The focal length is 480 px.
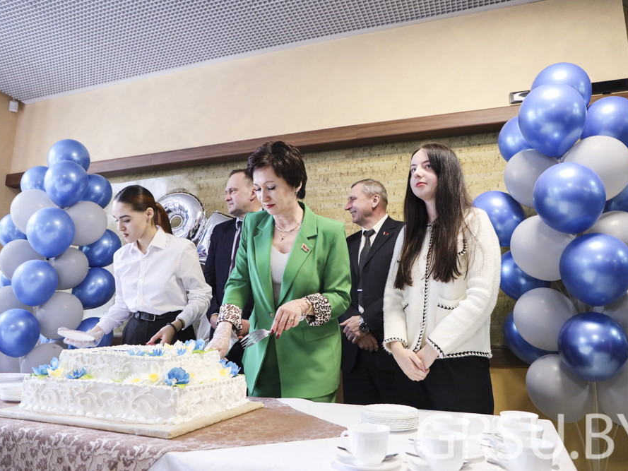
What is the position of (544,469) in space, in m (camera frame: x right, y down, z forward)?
(0.40, 0.40, 0.83)

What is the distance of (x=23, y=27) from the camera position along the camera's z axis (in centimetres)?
380

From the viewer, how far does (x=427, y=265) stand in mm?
1723

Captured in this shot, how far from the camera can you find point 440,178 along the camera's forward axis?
1.77 meters

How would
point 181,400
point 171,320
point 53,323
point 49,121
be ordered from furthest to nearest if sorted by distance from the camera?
1. point 49,121
2. point 53,323
3. point 171,320
4. point 181,400

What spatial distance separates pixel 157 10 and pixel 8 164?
263 centimetres

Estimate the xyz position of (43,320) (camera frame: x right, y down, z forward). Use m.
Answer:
(-1.85, 0.58, 3.27)

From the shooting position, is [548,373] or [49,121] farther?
[49,121]

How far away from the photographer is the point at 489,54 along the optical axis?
345 centimetres

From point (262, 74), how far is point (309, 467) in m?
3.68

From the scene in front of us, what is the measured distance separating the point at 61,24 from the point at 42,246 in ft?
5.92

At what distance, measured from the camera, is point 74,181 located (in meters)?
3.41

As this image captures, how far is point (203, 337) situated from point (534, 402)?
6.30 ft

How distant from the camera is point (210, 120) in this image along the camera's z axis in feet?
13.8

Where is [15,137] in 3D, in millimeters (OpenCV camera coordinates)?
(-3144, -1033, 5020)

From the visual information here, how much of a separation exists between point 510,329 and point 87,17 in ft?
12.1

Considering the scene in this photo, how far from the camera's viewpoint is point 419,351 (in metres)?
1.61

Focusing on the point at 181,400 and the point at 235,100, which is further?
the point at 235,100

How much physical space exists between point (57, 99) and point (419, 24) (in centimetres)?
367

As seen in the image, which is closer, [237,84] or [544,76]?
[544,76]

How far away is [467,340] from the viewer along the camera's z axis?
1.60 m

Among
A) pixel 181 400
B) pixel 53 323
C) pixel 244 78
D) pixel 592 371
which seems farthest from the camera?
pixel 244 78

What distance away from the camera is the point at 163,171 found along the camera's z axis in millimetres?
4358
